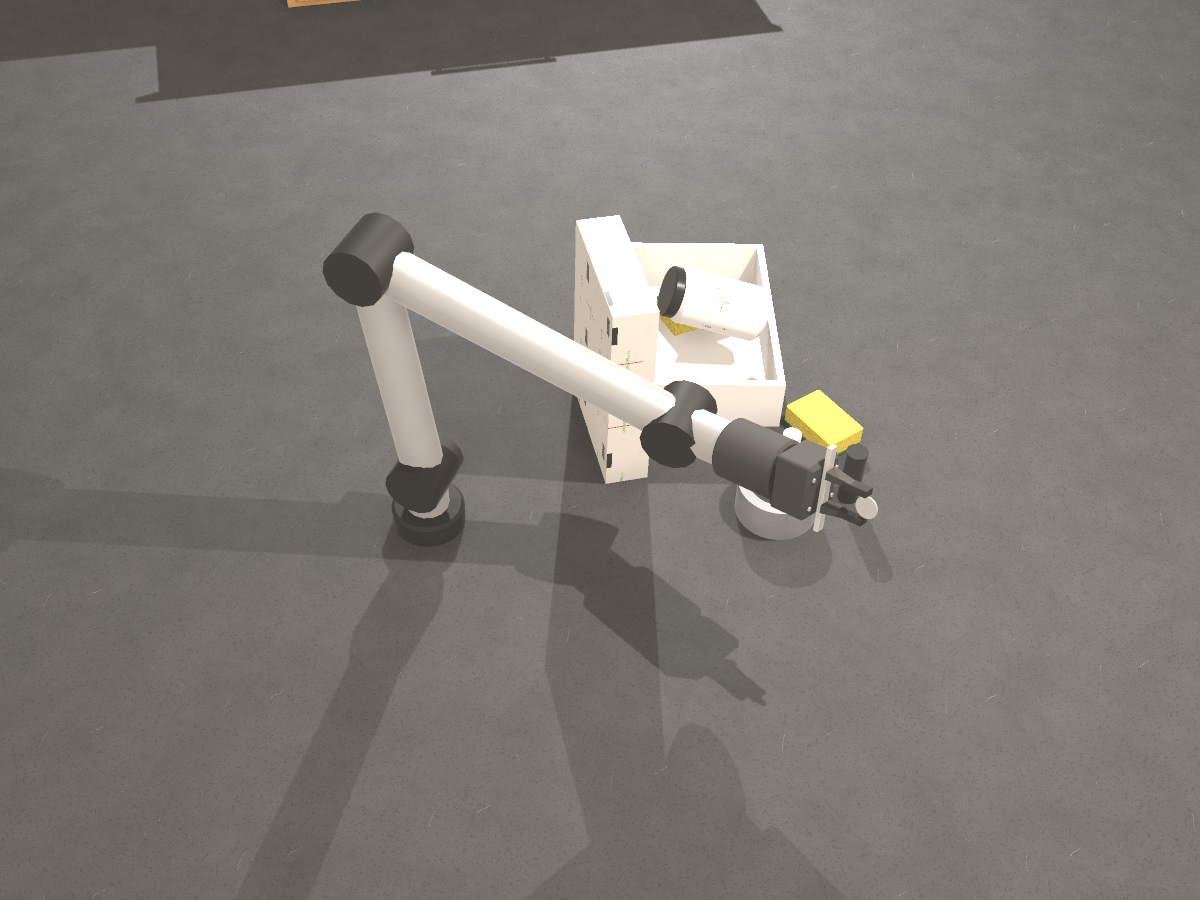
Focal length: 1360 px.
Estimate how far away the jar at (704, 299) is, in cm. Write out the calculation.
Actual span: about 14.8 cm
Endpoints: (660, 288), (767, 317)
Span in the image = sqrt((767 - 660)^2 + (317 - 288)^2) = 111 px
Depth = focal length * actual span / span in the image = 1360 * 14.8 / 111 = 181.3 cm
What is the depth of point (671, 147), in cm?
226.9
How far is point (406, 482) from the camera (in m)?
1.581
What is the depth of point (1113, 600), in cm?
162.0
